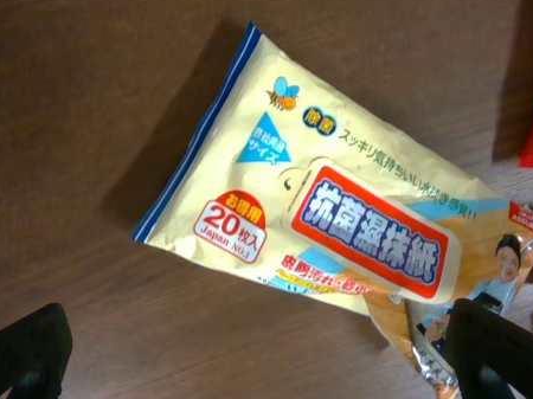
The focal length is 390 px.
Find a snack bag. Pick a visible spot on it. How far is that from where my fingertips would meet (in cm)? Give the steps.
Where the fingertips would meet: at (257, 322), depth ≈ 9.5 cm
Snack bag: at (309, 204), depth ≈ 21.6 cm
Ahead = object depth − fingertip depth = 21.6 − 9.5 = 12.1 cm
Right of the fingertips ≈ 2.8 cm
Down from the fingertips ≈ -2.4 cm
Total distance = √(ahead² + right² + down²) = √(12.1² + 2.8² + (-2.4)²) = 12.6 cm
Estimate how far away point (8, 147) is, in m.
0.22
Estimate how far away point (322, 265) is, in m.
0.20
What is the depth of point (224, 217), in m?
0.21
